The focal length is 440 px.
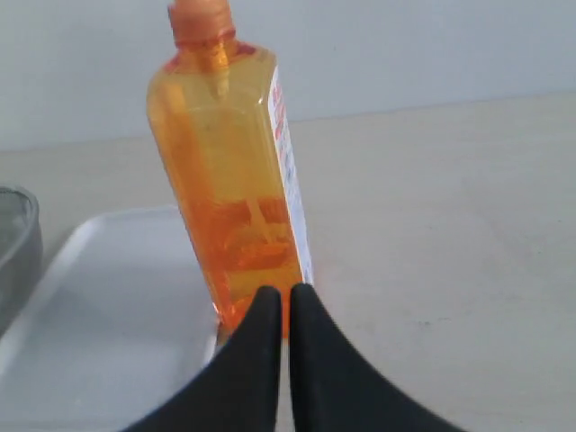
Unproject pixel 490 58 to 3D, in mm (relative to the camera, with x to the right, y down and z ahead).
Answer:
(266, -181, 583)

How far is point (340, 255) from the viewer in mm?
400

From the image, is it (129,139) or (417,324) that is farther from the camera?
(129,139)

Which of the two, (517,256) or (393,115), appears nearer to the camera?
(517,256)

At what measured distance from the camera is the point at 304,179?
52.0cm

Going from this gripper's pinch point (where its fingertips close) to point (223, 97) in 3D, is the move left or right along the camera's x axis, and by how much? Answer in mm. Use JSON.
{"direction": "left", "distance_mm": 34}

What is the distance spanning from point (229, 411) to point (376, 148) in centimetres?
51.5

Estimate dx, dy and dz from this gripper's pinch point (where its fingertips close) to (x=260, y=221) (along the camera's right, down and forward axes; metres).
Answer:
(-0.016, -0.016, 0.163)

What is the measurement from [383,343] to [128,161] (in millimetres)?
466

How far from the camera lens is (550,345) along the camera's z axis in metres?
0.292

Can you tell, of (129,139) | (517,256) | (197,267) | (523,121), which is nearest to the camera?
(517,256)

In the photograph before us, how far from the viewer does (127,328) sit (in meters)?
0.367

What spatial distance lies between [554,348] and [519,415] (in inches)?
2.27

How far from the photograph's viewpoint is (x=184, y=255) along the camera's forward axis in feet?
1.430

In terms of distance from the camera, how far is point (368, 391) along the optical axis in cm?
7.0

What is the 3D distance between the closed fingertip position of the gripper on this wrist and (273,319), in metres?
0.025

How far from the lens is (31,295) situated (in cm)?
37.2

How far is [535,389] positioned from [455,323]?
6.3cm

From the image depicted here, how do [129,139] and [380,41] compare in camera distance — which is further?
[129,139]

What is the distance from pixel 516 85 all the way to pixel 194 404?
2.133 ft

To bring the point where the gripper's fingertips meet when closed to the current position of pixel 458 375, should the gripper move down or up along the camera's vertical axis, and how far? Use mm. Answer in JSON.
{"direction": "down", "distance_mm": 82}

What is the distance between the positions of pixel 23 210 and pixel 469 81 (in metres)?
0.559

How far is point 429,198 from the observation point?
45.1 centimetres

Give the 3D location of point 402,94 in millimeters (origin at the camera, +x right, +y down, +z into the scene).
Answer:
(161, -144, 620)

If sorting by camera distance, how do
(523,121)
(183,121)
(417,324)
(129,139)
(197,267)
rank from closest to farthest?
(183,121) < (417,324) < (197,267) < (523,121) < (129,139)

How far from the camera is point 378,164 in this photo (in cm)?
52.3

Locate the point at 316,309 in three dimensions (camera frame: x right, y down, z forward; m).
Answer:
(0.007, 0.025, 0.101)
